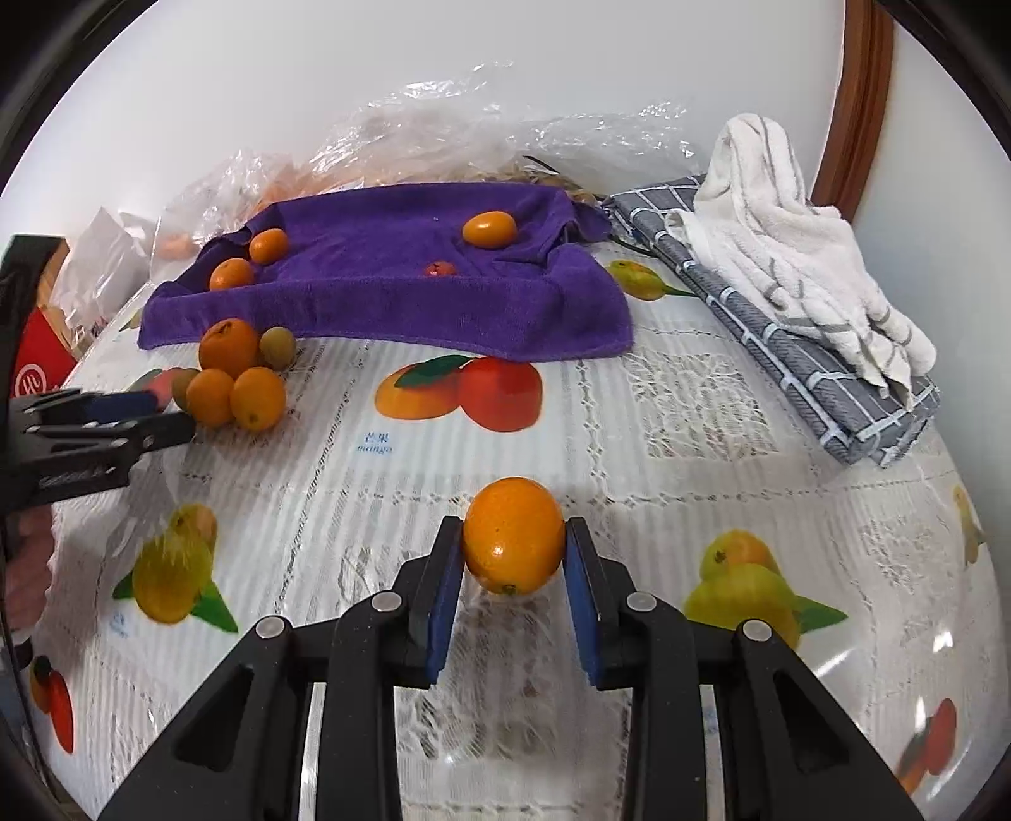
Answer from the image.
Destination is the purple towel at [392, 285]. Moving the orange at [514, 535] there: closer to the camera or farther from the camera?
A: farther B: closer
A
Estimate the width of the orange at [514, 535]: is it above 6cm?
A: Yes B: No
B
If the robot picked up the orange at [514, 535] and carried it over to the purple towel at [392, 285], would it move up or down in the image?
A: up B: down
A
